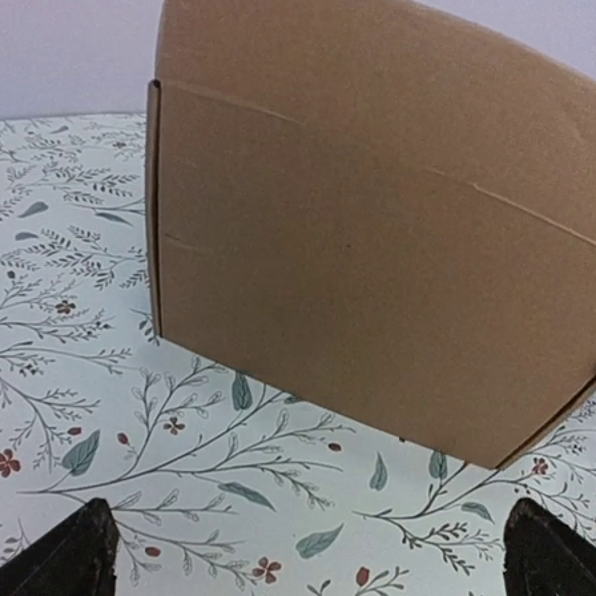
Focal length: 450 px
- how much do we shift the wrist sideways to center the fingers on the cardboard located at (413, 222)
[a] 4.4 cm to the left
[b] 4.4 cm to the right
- [b]
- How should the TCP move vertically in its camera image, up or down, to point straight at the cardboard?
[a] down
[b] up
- [b]
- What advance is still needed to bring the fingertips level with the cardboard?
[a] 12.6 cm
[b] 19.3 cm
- [a]
